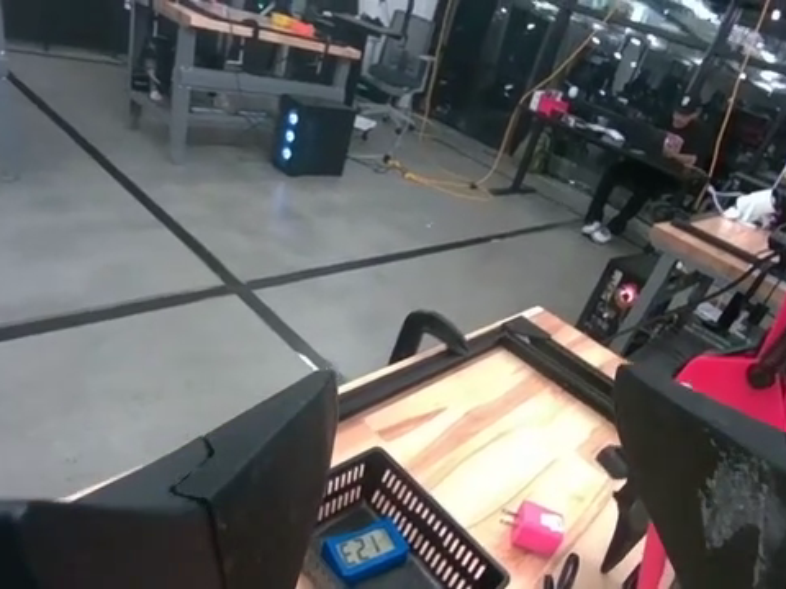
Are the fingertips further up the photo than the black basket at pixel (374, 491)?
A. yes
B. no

A

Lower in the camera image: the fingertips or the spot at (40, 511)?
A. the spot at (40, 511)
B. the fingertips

A

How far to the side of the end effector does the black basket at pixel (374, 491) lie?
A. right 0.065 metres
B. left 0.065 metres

B

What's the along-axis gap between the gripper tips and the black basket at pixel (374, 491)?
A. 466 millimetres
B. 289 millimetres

B

